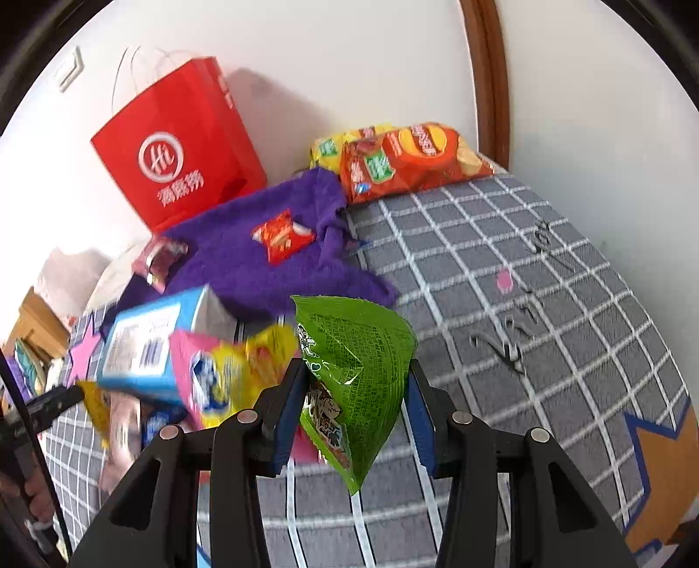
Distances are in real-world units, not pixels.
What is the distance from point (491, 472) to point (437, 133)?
0.370 meters

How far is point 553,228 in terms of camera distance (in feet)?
0.763

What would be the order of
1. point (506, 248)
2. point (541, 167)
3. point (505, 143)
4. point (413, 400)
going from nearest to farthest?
point (413, 400)
point (506, 248)
point (541, 167)
point (505, 143)

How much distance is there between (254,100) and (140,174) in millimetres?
234

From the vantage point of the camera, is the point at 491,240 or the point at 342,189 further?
the point at 342,189

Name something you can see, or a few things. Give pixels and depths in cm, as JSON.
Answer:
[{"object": "green snack packet", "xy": [354, 375], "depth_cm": 9.5}, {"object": "checked bedspread", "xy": [502, 271], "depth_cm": 21.2}]

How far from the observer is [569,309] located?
0.170m

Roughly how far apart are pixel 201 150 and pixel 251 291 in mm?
262

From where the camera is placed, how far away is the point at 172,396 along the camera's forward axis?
0.165 m

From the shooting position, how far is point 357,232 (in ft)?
0.948

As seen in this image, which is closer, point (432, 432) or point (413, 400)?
point (432, 432)

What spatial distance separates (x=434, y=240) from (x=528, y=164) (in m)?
0.366

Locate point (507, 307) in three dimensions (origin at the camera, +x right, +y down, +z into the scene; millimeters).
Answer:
(120, 8, 188)

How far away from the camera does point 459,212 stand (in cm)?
27.8

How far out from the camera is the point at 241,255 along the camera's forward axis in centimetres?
31.2

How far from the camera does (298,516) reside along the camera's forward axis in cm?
12.4

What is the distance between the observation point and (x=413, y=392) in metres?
0.096

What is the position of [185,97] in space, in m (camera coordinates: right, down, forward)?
(-0.230, -0.271, 0.233)
